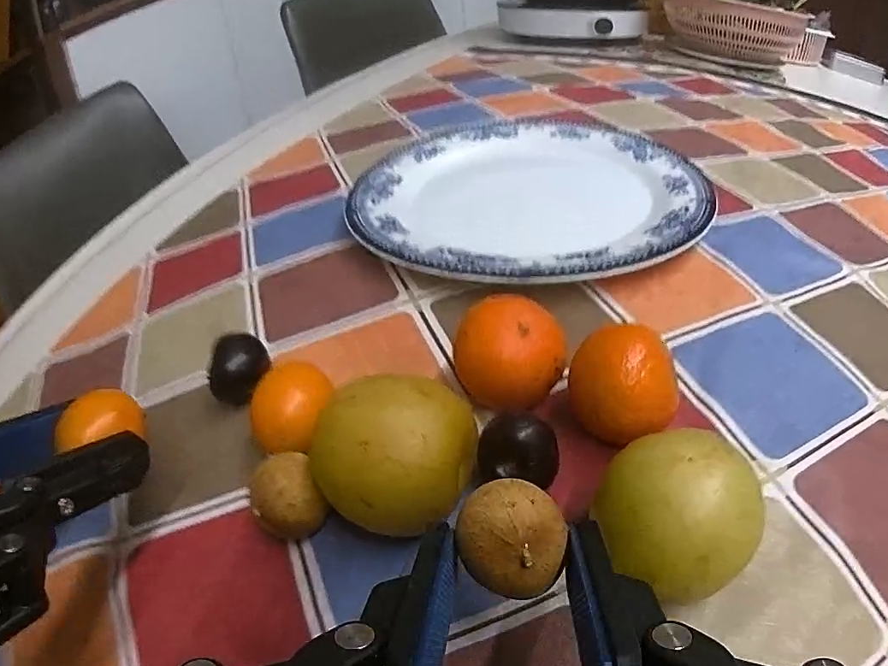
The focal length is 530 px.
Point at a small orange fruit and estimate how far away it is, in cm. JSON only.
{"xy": [624, 387], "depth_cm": 15.8}
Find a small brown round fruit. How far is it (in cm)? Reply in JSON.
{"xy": [287, 503], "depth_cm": 14.5}
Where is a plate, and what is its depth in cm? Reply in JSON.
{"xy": [505, 198], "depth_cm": 29.8}
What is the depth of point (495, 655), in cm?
13.3
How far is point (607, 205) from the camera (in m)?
0.288
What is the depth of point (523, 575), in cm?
10.2
